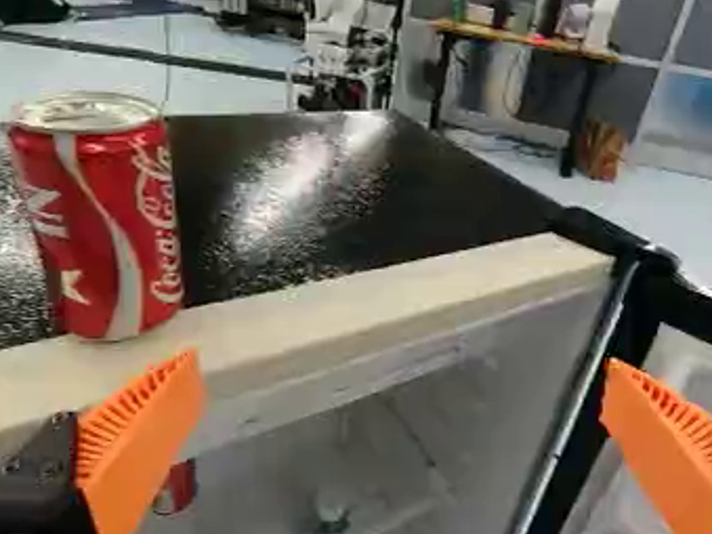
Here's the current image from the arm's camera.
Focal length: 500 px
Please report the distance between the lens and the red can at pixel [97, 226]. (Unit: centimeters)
20.4 cm
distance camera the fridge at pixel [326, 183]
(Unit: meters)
0.436 m
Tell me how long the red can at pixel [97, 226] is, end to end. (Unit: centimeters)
10.7 cm
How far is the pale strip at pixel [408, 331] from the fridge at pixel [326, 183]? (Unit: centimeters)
19.2 cm
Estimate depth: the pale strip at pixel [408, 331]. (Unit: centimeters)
29.2 cm
